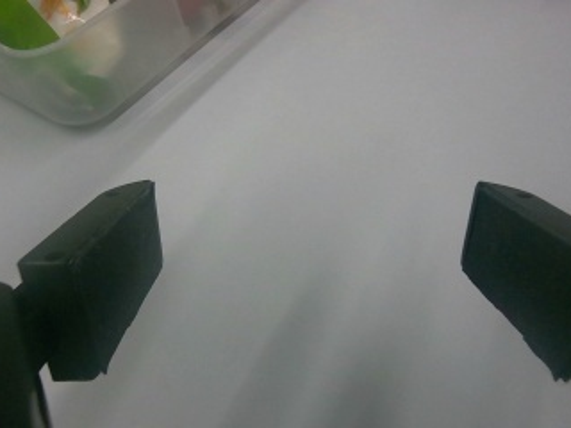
Of the spot at (177, 400) and the spot at (34, 195), the one sitting further away is the spot at (34, 195).
Measured from the camera, the spot at (11, 54) is 16.0 cm away.
The spot at (289, 305) sits 14.2 cm from the camera.
From where the picture was taken, the spot at (302, 97) is about 20.9 cm away.
The distance separating the spot at (302, 97) and the spot at (325, 161) is roughly 4.9 cm.
